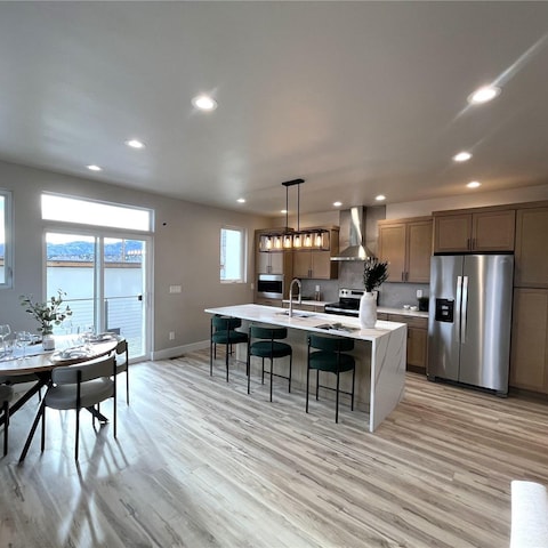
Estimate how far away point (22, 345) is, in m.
2.98
